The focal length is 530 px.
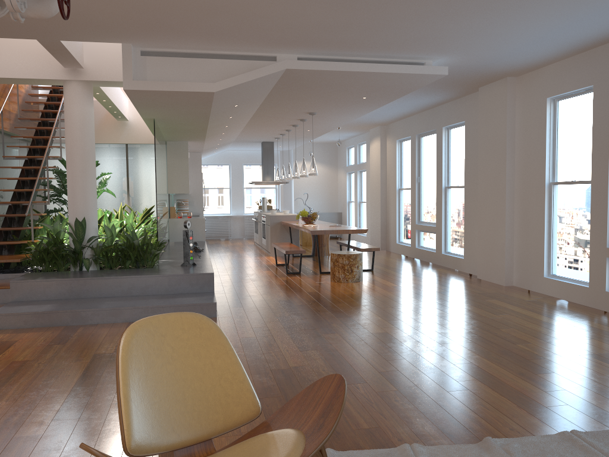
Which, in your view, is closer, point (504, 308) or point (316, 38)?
point (316, 38)

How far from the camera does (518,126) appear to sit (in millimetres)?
6761

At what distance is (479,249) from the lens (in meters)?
7.53

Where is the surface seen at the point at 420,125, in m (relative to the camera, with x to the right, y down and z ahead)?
(2.13, -1.88, 9.66)

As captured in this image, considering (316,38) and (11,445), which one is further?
(316,38)

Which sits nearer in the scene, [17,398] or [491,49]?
[17,398]

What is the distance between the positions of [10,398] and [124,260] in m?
3.19

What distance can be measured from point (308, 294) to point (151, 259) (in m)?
1.95

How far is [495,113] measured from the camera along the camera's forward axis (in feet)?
23.1

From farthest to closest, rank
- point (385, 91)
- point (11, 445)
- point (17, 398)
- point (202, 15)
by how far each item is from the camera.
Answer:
1. point (385, 91)
2. point (202, 15)
3. point (17, 398)
4. point (11, 445)

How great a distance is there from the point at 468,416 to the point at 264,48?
3.97 m

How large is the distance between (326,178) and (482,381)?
1206 cm

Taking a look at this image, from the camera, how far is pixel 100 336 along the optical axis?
15.3 ft

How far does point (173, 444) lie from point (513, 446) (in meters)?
1.60

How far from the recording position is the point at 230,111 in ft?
23.4

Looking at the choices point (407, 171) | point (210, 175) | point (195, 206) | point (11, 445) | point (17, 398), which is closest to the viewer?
point (11, 445)

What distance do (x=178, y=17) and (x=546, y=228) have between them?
15.5 ft

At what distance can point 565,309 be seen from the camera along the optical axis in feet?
18.1

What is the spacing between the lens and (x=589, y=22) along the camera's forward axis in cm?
464

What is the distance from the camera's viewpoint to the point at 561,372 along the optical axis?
3577mm

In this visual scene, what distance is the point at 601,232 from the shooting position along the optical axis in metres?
5.43

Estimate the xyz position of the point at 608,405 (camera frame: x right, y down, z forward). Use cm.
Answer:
(174, 101, 302)

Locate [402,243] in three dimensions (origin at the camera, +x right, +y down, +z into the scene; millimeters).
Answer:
(2013, 298, 10787)
